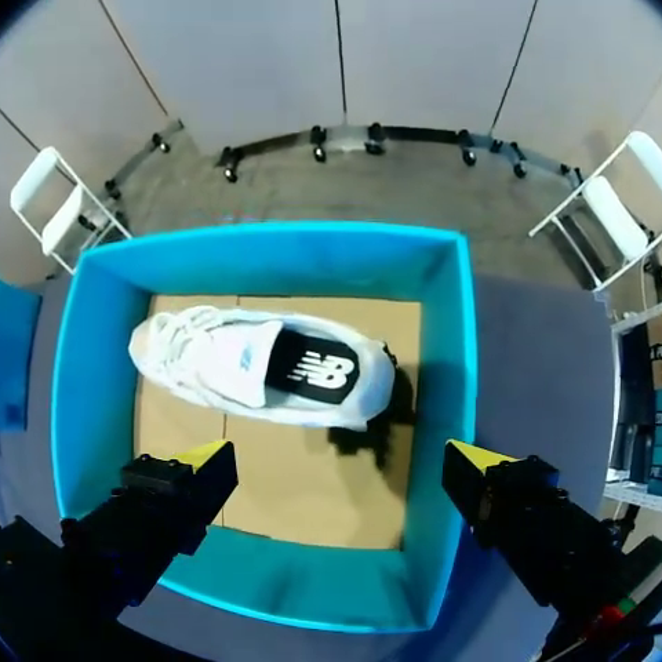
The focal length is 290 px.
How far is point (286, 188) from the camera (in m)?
1.31
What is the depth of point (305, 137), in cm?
139.5
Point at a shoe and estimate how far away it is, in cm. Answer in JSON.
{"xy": [259, 367], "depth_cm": 19.7}
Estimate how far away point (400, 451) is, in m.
0.28
